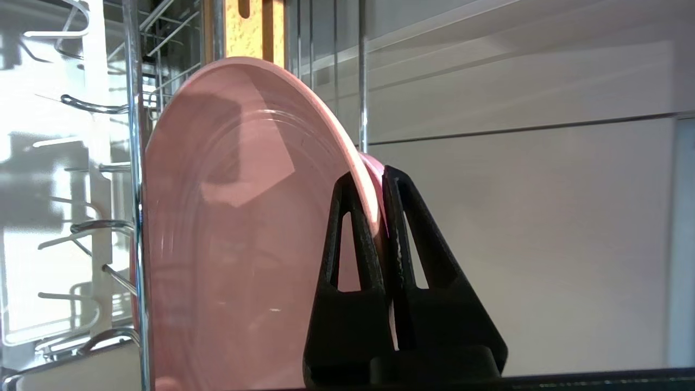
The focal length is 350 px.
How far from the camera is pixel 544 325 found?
0.31 meters

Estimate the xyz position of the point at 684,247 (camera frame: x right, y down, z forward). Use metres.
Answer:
(0.242, 0.034, 0.247)

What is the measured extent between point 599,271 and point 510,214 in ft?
0.28

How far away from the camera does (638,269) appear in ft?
0.87

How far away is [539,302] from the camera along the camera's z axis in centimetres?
31.7

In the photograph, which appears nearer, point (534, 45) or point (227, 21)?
point (227, 21)

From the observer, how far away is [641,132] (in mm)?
264

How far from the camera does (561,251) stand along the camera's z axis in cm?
30.5

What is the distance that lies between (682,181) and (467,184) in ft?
0.55

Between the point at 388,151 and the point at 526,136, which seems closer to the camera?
the point at 526,136

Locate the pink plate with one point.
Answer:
(238, 218)

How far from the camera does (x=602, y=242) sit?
283 mm

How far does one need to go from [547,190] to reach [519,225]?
0.135 ft

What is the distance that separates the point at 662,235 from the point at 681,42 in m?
0.14

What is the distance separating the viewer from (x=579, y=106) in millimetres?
296

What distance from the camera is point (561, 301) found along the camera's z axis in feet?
1.00

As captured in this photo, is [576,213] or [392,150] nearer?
[576,213]

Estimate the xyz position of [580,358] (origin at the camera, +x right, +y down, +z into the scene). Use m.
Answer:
(0.198, 0.135, 0.293)
